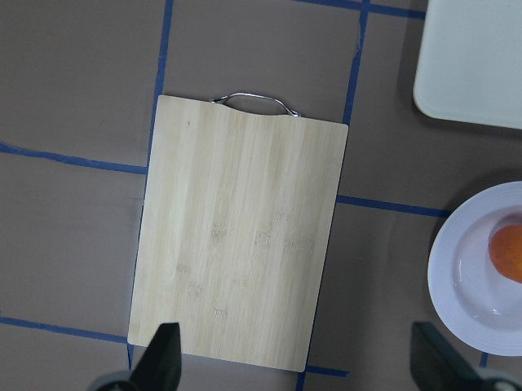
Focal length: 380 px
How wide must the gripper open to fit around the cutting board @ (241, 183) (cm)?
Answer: 24.3
